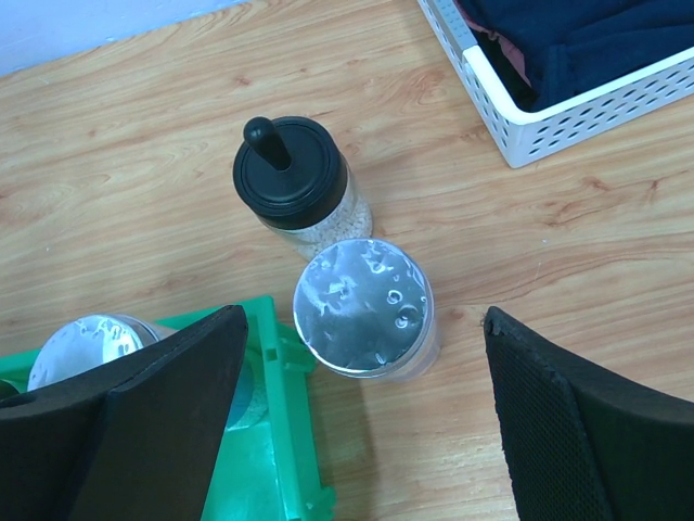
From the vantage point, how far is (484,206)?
34.3 centimetres

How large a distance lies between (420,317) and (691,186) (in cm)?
26.2

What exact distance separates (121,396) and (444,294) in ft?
0.887

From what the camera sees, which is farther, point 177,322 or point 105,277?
point 105,277

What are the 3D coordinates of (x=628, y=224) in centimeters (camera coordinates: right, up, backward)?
(19.9, 2.6, -31.6)

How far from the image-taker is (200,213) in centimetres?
39.6

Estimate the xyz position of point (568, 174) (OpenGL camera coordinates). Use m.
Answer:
(0.165, 0.064, -0.335)

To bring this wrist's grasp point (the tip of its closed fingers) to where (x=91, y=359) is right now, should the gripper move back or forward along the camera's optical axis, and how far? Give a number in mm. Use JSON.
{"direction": "forward", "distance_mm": 59}

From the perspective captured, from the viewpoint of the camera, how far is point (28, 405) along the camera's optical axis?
0.252 feet

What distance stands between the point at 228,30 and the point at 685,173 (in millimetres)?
405

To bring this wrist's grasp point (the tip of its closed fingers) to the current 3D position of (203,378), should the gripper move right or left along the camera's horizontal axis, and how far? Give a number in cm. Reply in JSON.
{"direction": "left", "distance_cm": 4.1}

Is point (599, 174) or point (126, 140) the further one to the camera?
point (126, 140)

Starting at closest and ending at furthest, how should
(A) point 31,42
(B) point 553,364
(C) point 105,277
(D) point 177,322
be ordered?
(B) point 553,364
(D) point 177,322
(C) point 105,277
(A) point 31,42

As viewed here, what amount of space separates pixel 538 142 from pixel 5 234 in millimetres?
456

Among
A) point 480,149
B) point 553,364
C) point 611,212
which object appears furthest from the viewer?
point 480,149

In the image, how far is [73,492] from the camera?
0.074 m

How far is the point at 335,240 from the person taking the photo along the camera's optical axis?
0.311 m

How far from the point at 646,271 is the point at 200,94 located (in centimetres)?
39.3

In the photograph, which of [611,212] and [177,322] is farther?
[611,212]

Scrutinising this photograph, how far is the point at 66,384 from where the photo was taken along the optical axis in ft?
0.300

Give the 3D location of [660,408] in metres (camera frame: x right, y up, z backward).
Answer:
(0.047, -0.022, -0.066)

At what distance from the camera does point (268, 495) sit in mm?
323

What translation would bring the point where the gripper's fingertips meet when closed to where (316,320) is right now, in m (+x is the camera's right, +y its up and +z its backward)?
(-0.017, -0.006, -0.043)

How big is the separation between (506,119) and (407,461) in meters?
0.228

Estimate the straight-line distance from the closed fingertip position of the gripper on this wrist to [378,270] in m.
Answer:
0.046

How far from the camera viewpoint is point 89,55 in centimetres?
47.2

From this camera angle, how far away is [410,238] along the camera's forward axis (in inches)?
13.76
